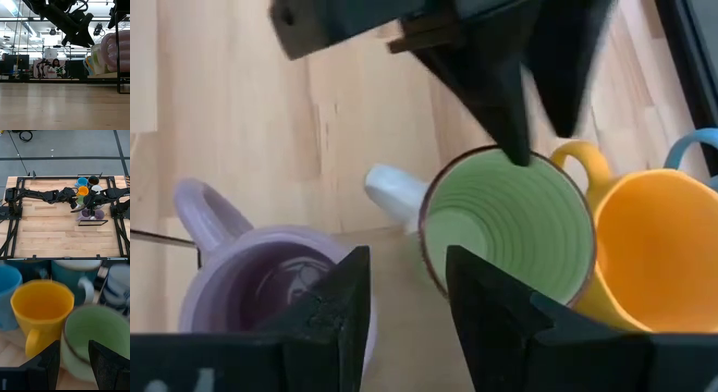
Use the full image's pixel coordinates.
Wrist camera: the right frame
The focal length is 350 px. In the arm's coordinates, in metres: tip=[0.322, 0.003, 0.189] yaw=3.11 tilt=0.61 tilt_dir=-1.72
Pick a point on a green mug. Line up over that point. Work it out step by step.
Green mug: at (507, 235)
Where the gripper would land: (372, 277)
Offset right in the picture ~ 0.078 m
Offset up in the picture ~ 0.022 m
Picture right, in the arm's axes = (cos(yaw), sin(yaw)) = (cos(3.11), sin(3.11)) = (-1.000, 0.032)
Picture up, in the arm's axes = (-sin(yaw), cos(yaw)) = (-0.032, -1.000)
Move = offset right * picture right + offset up * picture up = 0.078 * (-1.000, 0.032) + 0.022 * (-0.032, -1.000) = (-0.079, -0.020) m
Goal = tip + move = (0.322, 0.003) + (-0.079, -0.020) = (0.243, -0.017) m
Distance to move = sqrt((-0.079)**2 + (-0.020)**2) = 0.081 m
Lined up before the move (within 0.02 m)? 0.081 >= 0.02, so no
